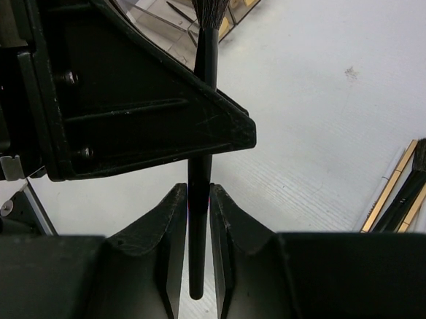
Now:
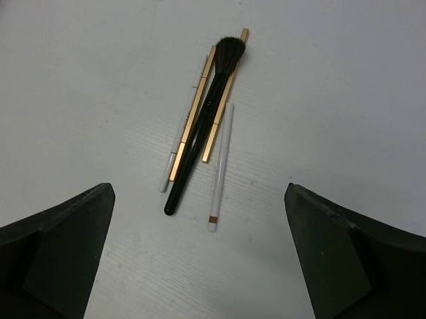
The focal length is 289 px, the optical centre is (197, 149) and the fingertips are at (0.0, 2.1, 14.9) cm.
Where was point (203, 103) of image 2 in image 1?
[395, 198]
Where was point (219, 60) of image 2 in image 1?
[422, 159]
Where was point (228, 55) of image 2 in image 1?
out of view
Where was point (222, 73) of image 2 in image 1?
[424, 172]
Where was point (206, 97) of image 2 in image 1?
[399, 192]
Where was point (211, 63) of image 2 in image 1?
[408, 158]
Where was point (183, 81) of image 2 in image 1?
[371, 168]
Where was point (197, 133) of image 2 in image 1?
[383, 227]
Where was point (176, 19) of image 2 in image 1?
[372, 104]
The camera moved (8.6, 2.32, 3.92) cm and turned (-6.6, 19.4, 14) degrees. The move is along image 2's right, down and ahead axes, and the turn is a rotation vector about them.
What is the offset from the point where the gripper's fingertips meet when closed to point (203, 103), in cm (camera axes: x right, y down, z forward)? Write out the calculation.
Same point in image 1: (395, 198)
Lens distortion: small
With the camera's turn undone = (395, 198) rotated by (6.6, -19.4, -14) degrees = (276, 129)
Disparity in x = 276 - 203 = 73 px
Pixels from centre = 276 - 197 = 79 px
Depth = (focal length × move right - pixels from centre × move ahead) / disparity = (289 × 8.6 - 79 × 3.92) / 73 = (2485.4 - 309.68) / 73 = 2175.72 / 73 = 29.8 cm
Right of the camera = (x - centre x) × depth / focal length = (203 - 197) × 29.8 / 289 = 0.6 cm
Down from the camera = (y - centre y) × depth / focal length = (103 - 149) × 29.8 / 289 = -4.7 cm
From the fingertips = (right, down, depth) - fingertips = (0.6, -4.7, 29.8) - (0.0, 2.1, 14.9) = (0.6, -6.8, 14.9) cm
Between the fingers? no
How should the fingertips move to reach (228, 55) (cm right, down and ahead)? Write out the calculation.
Same point in image 1: out of view, so can't triangulate
Depth by eye ≈ 28.9 cm
Right of the camera = (x - centre x) × depth / focal length = (228 - 197) × 28.9 / 289 = 3.1 cm
Down from the camera = (y - centre y) × depth / focal length = (55 - 149) × 28.9 / 289 = -9.4 cm
From the fingertips = (right, down, depth) - fingertips = (3.1, -9.4, 28.9) - (0.0, 2.1, 14.9) = (3.1, -11.5, 14.0) cm
Between the fingers? no
